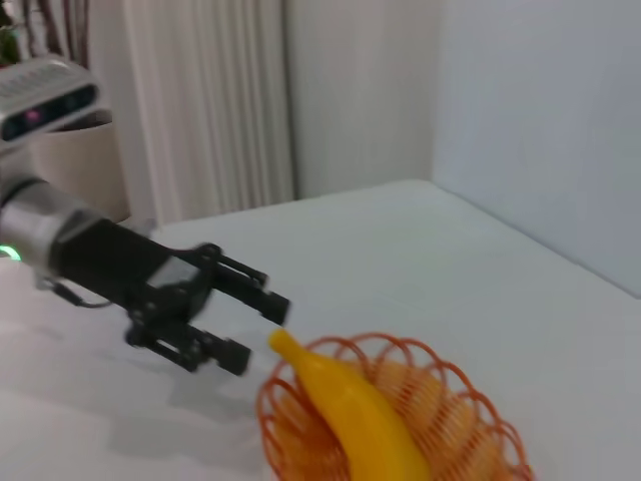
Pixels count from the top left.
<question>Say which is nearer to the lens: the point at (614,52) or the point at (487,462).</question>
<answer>the point at (487,462)</answer>
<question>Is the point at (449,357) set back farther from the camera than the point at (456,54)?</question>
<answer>no</answer>
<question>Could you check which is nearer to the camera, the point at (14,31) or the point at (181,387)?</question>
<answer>the point at (181,387)</answer>
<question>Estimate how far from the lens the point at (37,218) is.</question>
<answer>~38.1 cm</answer>
